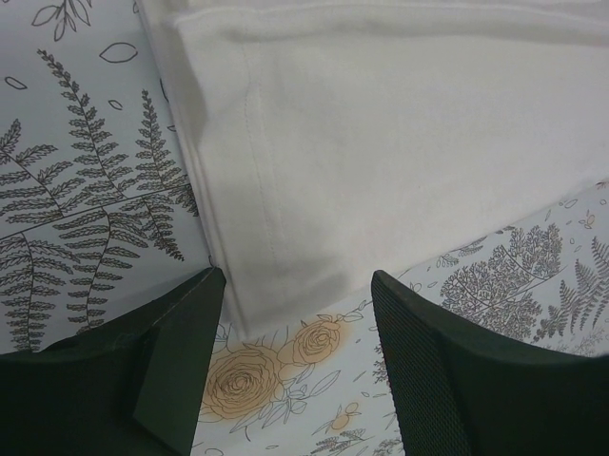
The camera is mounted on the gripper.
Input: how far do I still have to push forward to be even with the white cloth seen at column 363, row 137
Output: Approximately 4.8 cm.
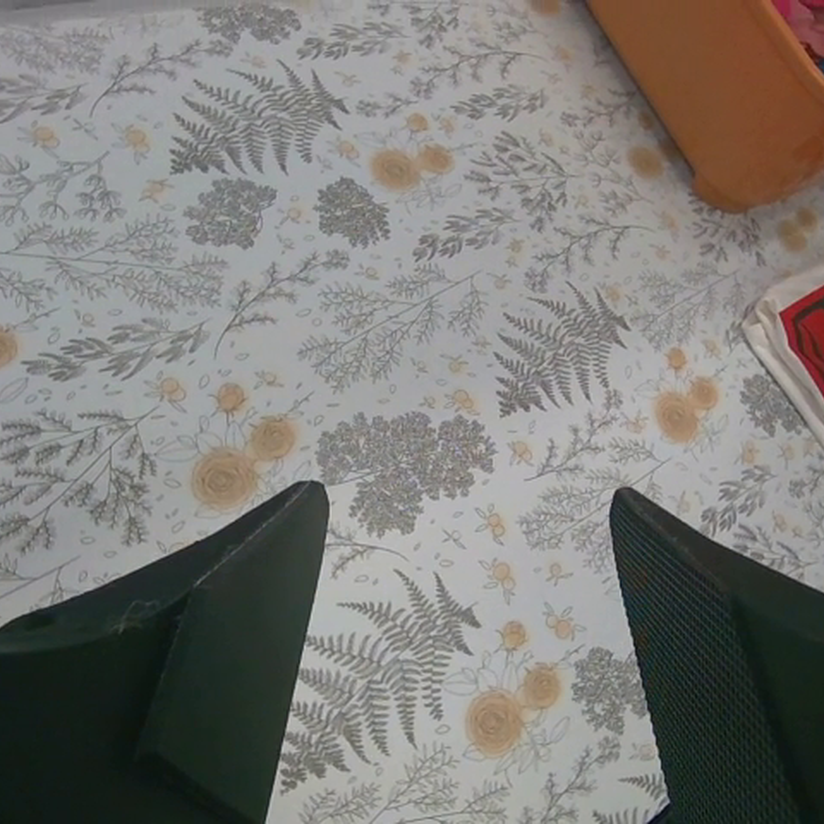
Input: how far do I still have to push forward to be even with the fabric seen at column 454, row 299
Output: Approximately 33.2 cm.
